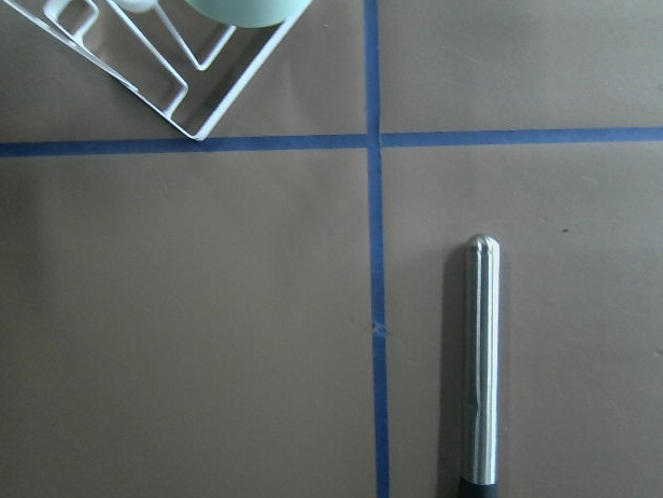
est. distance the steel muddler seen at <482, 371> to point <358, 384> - 8.7 centimetres
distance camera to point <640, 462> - 36.9 centimetres
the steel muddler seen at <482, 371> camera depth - 34.7 centimetres
